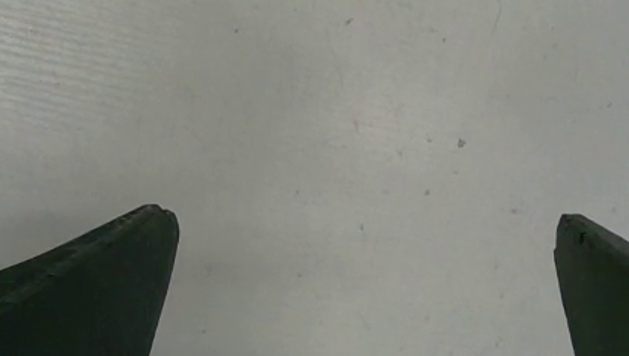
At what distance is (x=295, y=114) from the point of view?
0.28 metres

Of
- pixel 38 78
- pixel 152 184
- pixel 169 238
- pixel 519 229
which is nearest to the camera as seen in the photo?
pixel 169 238

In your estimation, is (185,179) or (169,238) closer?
(169,238)

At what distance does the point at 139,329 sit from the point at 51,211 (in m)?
0.12

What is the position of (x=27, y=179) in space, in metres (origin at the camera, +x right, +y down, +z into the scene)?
(-0.096, 0.000, 0.231)

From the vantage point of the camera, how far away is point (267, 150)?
271 millimetres

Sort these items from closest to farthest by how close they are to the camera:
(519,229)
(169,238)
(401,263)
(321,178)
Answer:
(169,238) → (321,178) → (401,263) → (519,229)

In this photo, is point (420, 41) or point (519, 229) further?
point (519, 229)

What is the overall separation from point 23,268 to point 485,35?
10.47 inches

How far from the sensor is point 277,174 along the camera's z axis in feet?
0.90

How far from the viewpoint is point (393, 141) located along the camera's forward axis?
300 millimetres

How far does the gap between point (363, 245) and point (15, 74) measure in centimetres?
15.5

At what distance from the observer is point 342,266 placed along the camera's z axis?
293 mm

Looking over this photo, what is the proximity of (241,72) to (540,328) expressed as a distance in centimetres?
22.3

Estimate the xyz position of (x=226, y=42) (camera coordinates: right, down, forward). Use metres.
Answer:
(-0.034, -0.053, 0.259)

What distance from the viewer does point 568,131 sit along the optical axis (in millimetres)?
358

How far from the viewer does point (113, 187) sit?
24.4 cm

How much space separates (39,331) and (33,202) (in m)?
0.14

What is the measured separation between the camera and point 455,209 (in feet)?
1.06

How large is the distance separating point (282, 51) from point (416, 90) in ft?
0.23

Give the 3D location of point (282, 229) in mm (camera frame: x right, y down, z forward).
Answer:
(-13, 21, 277)

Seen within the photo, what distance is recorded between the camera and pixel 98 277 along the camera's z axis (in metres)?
0.12

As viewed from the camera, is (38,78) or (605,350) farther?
(38,78)
